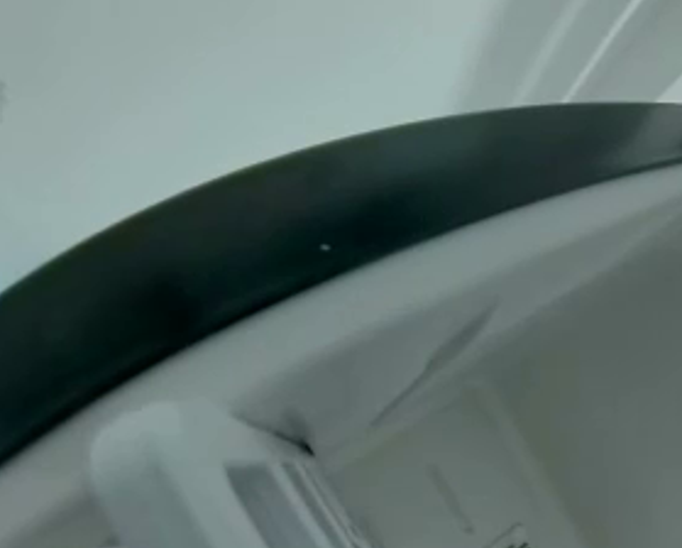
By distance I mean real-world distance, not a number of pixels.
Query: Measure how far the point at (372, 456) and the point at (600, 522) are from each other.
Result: Measured in 3D, the distance from the point at (372, 456) to the point at (600, 522) is 154 mm.
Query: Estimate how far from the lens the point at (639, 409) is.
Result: From where the picture was taken, the point at (639, 409) is about 118 mm away.
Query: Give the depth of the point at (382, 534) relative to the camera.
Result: From where the picture was taken, the point at (382, 534) is about 187 mm away.
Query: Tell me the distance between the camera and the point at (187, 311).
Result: From where the picture was taken, the point at (187, 311) is about 46 mm away.
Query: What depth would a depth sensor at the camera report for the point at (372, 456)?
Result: The point at (372, 456) is at a depth of 211 mm.
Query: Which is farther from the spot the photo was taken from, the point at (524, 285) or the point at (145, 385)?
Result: Of the point at (524, 285) and the point at (145, 385), the more distant from the viewpoint is the point at (524, 285).
